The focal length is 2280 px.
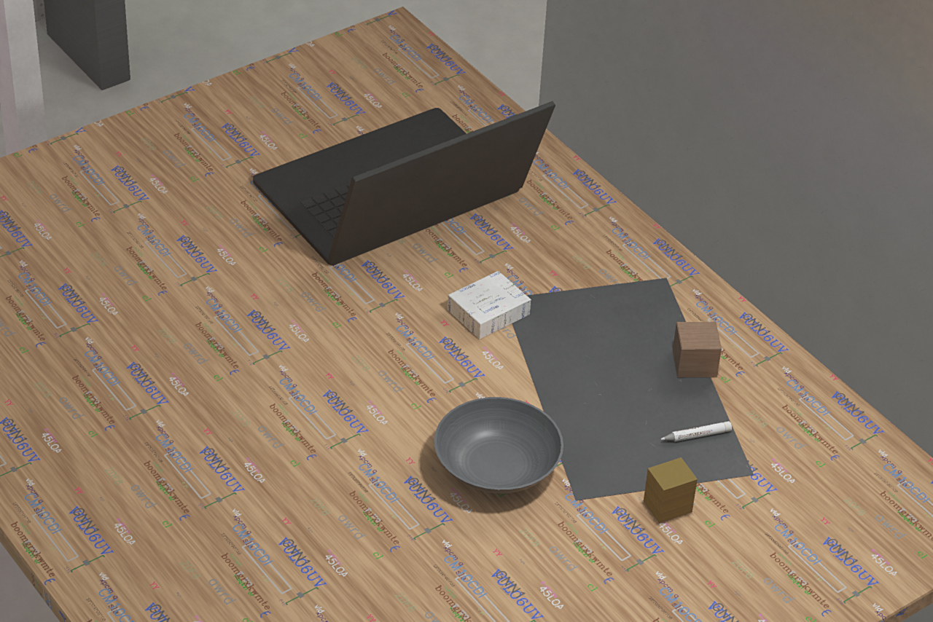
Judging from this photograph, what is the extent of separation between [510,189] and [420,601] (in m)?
0.770

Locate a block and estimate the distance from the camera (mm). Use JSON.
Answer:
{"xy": [670, 490], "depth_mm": 2791}

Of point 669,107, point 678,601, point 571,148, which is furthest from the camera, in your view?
point 571,148

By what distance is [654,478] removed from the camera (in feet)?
9.193

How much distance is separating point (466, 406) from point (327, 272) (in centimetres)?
35.1

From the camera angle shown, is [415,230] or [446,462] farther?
[415,230]

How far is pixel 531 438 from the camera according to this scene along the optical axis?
2.907 meters

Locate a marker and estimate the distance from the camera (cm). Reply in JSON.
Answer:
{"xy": [699, 432], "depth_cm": 292.9}

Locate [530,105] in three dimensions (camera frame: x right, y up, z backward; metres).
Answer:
(0.140, 0.450, -4.993)

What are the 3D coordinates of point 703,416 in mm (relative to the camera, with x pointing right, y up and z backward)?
(309, -137, -2967)

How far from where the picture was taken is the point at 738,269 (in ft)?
12.063

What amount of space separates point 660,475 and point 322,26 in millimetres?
2588

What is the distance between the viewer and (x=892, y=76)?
3.187m

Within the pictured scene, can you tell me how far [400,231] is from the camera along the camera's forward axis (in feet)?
10.451

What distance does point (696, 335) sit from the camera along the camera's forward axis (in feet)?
9.850

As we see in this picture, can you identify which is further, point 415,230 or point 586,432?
point 415,230

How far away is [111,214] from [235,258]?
0.663ft

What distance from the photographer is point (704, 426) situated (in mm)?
2936

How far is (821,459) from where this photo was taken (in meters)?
2.918
